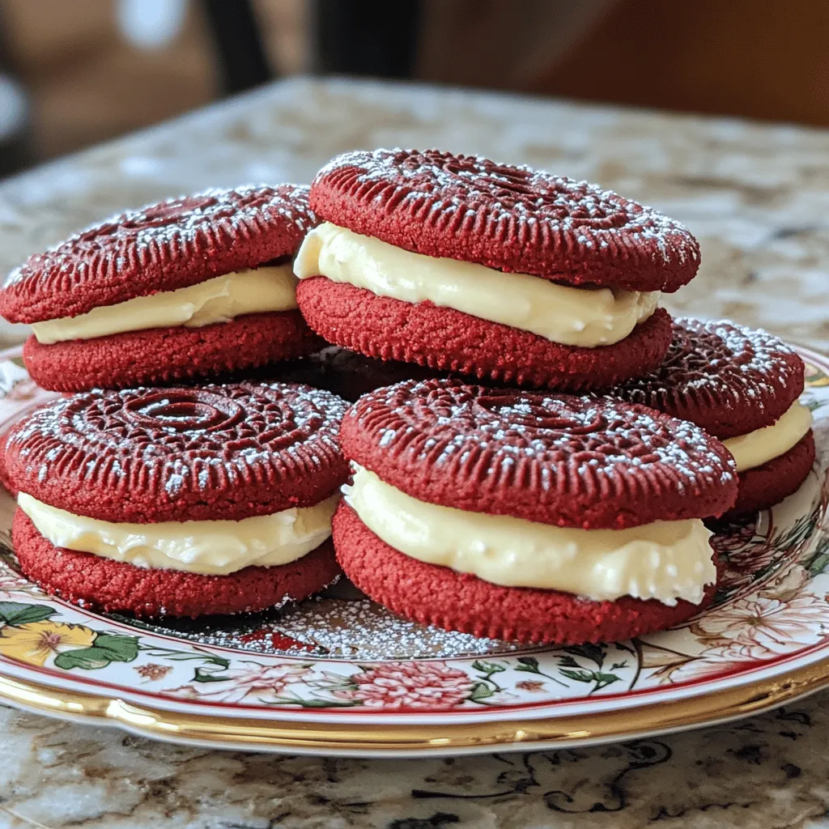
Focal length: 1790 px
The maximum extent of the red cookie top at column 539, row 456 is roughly 68 mm.
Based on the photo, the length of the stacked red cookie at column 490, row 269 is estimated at 71 mm.
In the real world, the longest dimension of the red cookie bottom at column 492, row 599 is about 63 mm.
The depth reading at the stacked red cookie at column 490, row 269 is 331 mm.
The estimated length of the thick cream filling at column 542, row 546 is 64 mm.
